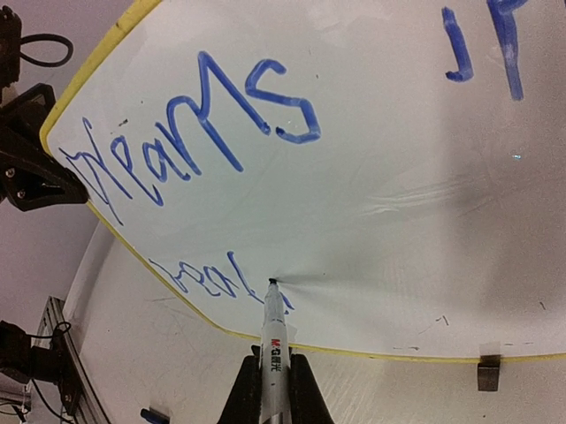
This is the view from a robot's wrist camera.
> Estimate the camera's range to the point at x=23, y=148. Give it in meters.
The camera is 0.143 m from the point at x=23, y=148.
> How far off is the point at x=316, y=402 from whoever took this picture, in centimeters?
It's roughly 7.0 cm from the lens.
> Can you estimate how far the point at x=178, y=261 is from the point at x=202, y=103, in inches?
About 4.7 in.
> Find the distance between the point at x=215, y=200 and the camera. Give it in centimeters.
12.0 cm from the camera.
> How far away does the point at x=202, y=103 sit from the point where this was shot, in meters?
Roughly 0.088 m.
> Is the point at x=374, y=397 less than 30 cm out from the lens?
yes
